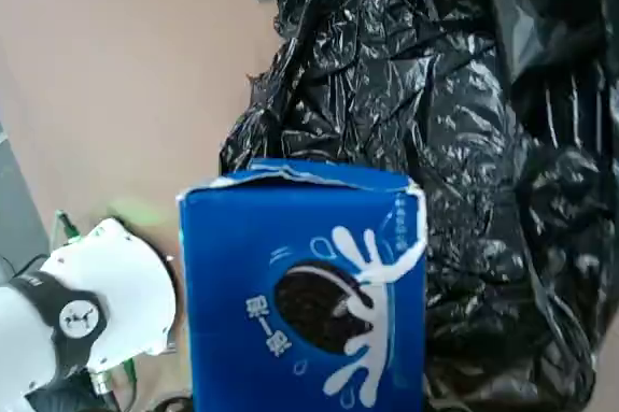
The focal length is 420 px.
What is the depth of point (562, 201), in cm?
21.1
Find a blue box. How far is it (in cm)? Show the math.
Pixel: (305, 267)
Endpoints: (190, 322), (424, 322)
Apparent span = 424 − 190 = 234 px
Physical span ≈ 4.7 cm
Depth = focal length × physical span ÷ apparent span = 420 × 4.7 ÷ 234 = 8.4 cm
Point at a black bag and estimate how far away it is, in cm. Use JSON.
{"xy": [516, 89], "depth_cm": 20.2}
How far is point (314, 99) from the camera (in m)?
0.359
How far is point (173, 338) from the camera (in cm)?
55.7
